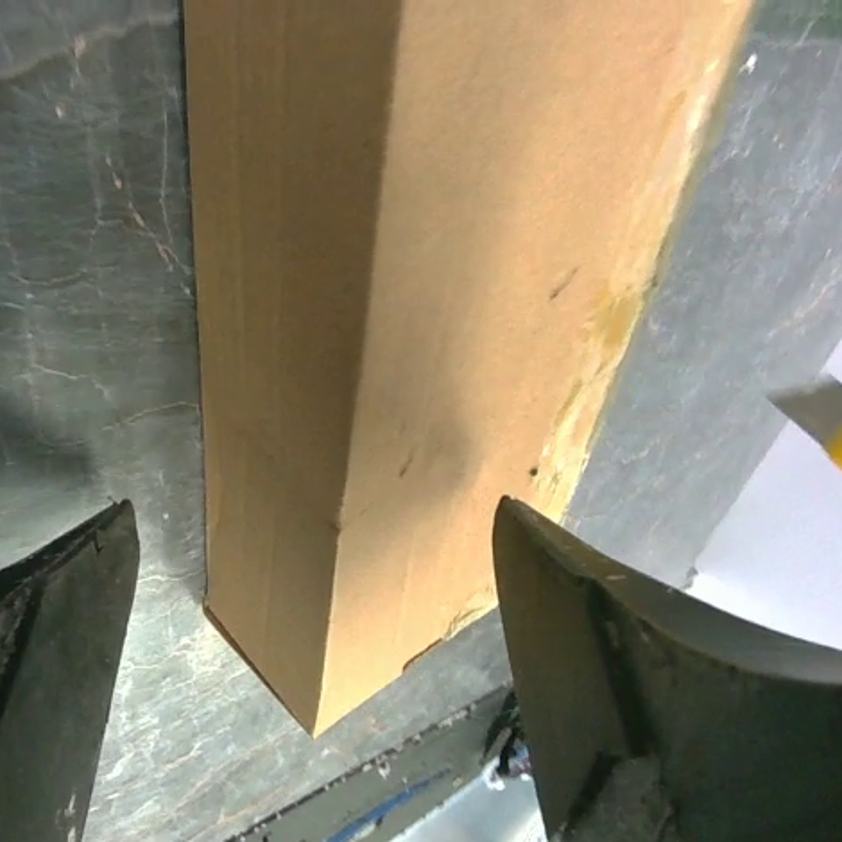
<question>Sideways, where's the cardboard at (439, 183) compared to the fingertips? Measure in cm.</question>
<answer>Right 1.9 cm</answer>
<question>Which direction, left or right, aligns the end effector with the yellow utility knife?</question>
<answer>Right</answer>
<question>How far must I push the gripper forward so the fingertips line up with the cardboard at (439, 183)? Measure in cm.</question>
<answer>0.8 cm</answer>
